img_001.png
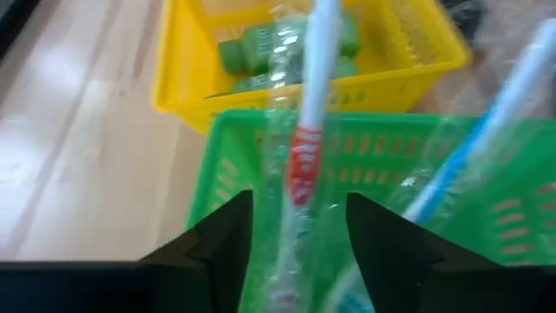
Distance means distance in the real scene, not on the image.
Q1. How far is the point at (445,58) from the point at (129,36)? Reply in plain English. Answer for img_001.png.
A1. About 29.2 centimetres, straight-line.

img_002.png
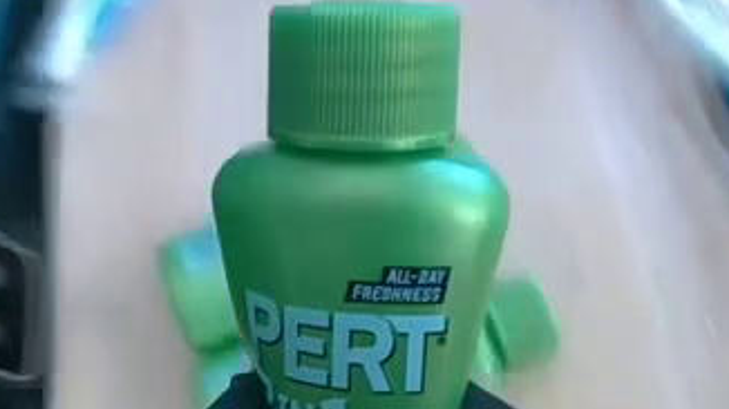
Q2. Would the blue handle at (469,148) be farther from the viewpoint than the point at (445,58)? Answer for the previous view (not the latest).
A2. no

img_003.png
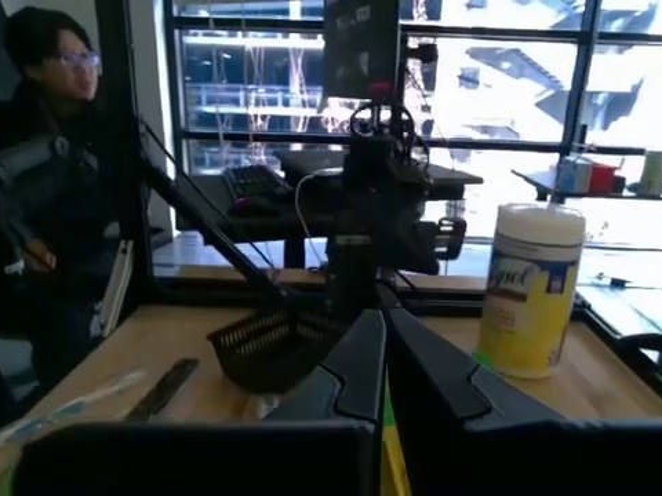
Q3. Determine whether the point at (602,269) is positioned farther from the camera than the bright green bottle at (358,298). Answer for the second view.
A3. yes

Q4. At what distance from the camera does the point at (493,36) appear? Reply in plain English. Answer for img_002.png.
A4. Somewhere near 25.2 centimetres.

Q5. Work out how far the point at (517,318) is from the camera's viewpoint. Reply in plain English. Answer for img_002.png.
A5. That's 19.5 centimetres.

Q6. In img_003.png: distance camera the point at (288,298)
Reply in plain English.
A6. Its depth is about 65.5 centimetres.

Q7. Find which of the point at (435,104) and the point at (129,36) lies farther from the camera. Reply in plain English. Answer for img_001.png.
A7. That's the point at (129,36).

